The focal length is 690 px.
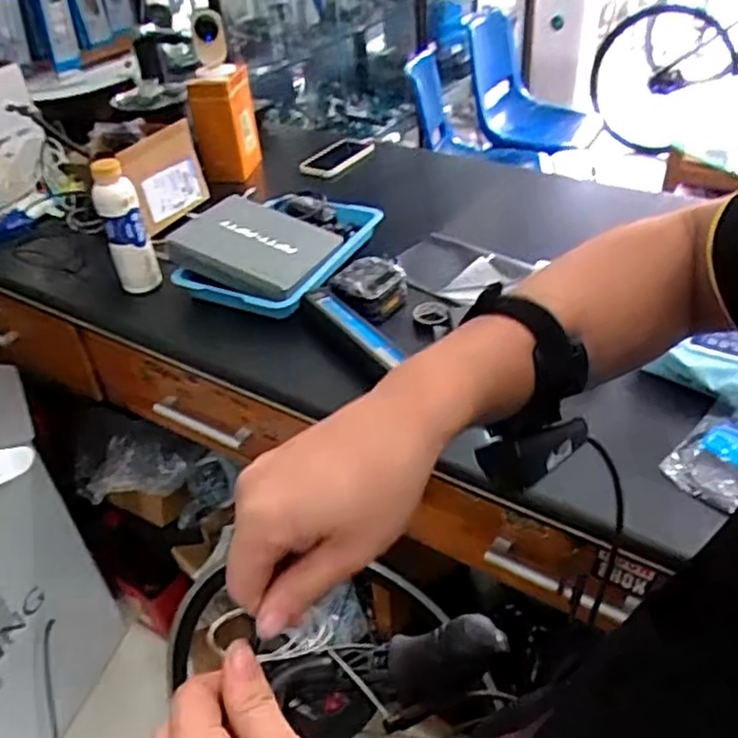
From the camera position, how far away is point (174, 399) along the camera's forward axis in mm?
1098

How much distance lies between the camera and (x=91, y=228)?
128.0 cm

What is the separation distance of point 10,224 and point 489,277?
92.3 centimetres

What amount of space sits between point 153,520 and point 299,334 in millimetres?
647

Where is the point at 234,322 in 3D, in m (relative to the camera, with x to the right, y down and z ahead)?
(-0.198, -0.068, 1.015)

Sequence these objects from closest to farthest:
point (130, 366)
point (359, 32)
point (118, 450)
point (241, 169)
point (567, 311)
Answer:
point (567, 311) → point (130, 366) → point (118, 450) → point (241, 169) → point (359, 32)

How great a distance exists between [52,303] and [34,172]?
375 mm

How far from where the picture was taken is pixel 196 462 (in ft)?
4.580

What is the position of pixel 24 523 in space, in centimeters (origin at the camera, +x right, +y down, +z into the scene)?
(-58.9, 26.4, 118.0)

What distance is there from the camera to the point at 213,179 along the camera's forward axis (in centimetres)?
146.6

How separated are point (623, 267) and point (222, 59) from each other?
1217 mm

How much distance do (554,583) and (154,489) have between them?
820mm

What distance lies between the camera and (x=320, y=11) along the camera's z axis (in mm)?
2415

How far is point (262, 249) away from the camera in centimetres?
105.2

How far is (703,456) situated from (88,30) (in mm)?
1705

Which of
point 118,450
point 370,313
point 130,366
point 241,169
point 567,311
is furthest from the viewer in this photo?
point 241,169

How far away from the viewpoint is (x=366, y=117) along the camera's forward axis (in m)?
2.720

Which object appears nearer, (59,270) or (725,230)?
(725,230)

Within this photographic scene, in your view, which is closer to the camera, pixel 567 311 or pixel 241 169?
pixel 567 311

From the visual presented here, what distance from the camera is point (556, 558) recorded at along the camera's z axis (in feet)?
2.568

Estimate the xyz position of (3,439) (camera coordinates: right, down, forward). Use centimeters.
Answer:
(-57.3, 11.1, 108.1)

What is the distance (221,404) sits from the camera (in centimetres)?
105.1

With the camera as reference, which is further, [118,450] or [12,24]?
[12,24]
